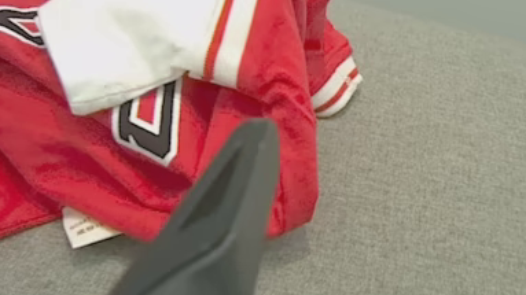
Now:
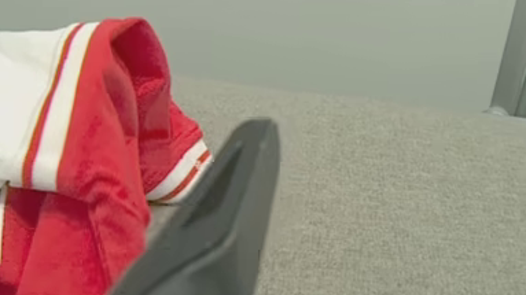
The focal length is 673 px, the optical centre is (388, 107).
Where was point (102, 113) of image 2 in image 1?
[284, 12]
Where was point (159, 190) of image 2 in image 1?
[314, 101]
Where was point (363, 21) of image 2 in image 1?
out of view
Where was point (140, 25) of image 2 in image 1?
out of view
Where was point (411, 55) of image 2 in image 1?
out of view
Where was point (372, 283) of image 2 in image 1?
out of view
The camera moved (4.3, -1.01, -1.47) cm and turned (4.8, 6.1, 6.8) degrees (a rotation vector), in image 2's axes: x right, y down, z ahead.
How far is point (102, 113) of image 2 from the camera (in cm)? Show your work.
In image 1: (284, 12)
Lens distortion: small
Corrected for the turn = (284, 12) rotated by (-4.8, -6.1, -6.8) degrees = (203, 85)
Disparity in x = 203 - 102 = 101 px
Pixels from centre = 203 - 388 = -185 px
Depth = (focal length * move right - pixels from centre * move ahead) / disparity = (673 * 4.3 - (-185) * (-1.47)) / 101 = (2893.9 - 271.95) / 101 = 2621.95 / 101 = 26.0 cm
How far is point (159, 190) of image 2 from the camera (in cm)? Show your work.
In image 1: (314, 101)
Lens distortion: small
Corrected for the turn = (314, 101) rotated by (-4.8, -6.1, -6.8) degrees = (243, 171)
Disparity in x = 243 - 159 = 84 px
Pixels from centre = 243 - 388 = -145 px
Depth = (focal length * move right - pixels from centre * move ahead) / disparity = (673 * 4.3 - (-145) * (-1.47)) / 84 = (2893.9 - 213.15) / 84 = 2680.75 / 84 = 31.9 cm
